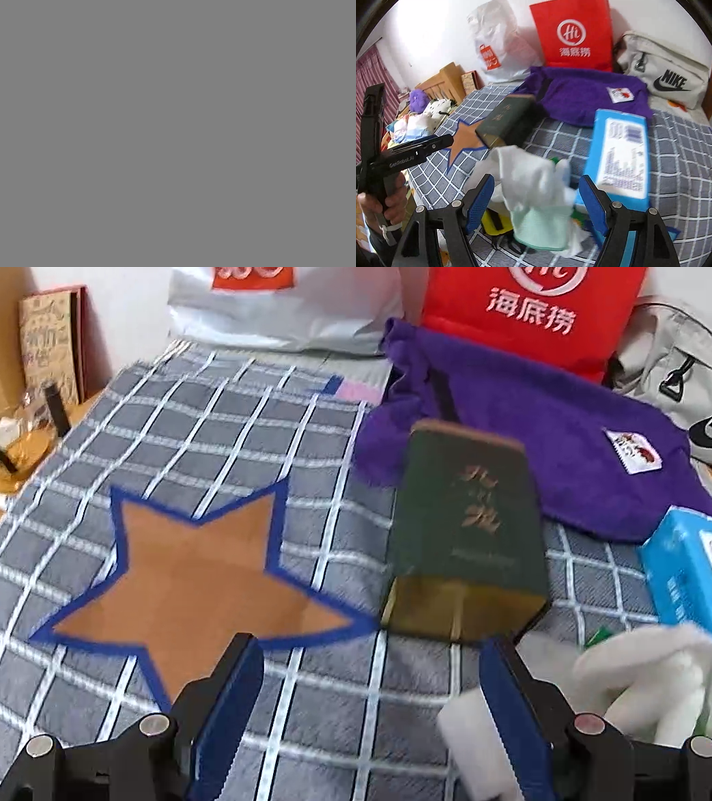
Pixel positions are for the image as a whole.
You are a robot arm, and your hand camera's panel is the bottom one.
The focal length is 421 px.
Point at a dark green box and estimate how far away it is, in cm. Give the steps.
Location: (461, 532)
Edge pixels: (392, 524), (545, 547)
Apparent size = sqrt((545 - 392)**2 + (547 - 524)**2) = 155 px
Physical size ~ 7.8 cm
Depth = focal length * physical size / apparent size = 421 * 7.8 / 155 = 21.2 cm
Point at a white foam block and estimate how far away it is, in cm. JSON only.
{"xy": [464, 743], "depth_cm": 16.3}
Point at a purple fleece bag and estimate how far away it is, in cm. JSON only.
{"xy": [550, 443], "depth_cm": 36.1}
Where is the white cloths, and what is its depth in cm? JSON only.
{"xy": [652, 675], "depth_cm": 13.8}
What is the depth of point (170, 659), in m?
0.193
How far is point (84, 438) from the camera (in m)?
0.276
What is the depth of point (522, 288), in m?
0.359
